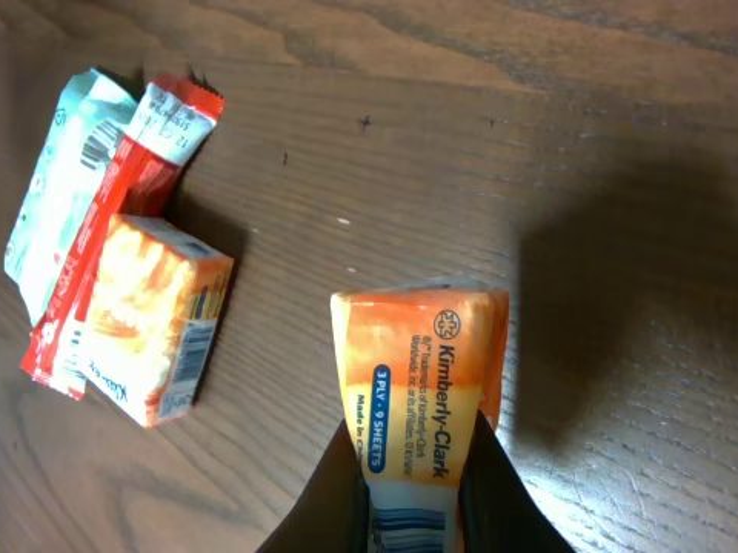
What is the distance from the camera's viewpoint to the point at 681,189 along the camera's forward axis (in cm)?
12.1

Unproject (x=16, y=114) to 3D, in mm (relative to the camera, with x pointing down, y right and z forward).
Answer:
(-100, -215, 319)

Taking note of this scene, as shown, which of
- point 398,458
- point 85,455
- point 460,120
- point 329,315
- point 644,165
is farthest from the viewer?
point 85,455

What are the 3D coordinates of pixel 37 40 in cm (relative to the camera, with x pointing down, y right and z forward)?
(-13.9, -19.4, 30.5)

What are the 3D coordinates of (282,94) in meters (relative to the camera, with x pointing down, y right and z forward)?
(-0.071, -0.034, 0.197)

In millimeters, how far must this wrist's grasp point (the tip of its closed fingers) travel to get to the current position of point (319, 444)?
100

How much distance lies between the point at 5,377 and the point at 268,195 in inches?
9.64

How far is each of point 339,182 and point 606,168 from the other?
91mm

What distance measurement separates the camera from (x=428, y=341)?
67 millimetres

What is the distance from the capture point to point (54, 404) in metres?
0.294

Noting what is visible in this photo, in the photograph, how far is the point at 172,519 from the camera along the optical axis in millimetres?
236

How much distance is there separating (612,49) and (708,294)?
0.070 meters

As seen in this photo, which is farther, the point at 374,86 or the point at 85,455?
the point at 85,455

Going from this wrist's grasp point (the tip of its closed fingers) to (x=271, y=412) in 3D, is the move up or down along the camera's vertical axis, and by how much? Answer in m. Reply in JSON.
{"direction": "down", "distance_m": 0.019}

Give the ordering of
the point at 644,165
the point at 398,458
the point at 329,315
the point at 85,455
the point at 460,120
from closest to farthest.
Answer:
the point at 398,458 → the point at 644,165 → the point at 460,120 → the point at 329,315 → the point at 85,455

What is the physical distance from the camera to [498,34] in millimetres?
148

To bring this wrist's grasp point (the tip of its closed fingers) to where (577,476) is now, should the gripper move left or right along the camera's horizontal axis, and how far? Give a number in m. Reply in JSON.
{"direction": "right", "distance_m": 0.052}

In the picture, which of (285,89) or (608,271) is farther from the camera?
(285,89)

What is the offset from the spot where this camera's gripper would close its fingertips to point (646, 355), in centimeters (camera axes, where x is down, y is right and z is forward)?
(-1.4, 6.6, 3.1)

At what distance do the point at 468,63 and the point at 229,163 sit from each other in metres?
0.109

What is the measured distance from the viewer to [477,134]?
0.152 metres

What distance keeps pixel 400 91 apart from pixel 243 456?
0.513 ft

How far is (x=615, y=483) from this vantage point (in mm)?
130

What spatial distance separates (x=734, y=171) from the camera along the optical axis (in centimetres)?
11.5

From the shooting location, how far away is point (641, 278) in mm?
126

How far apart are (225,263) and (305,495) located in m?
0.153
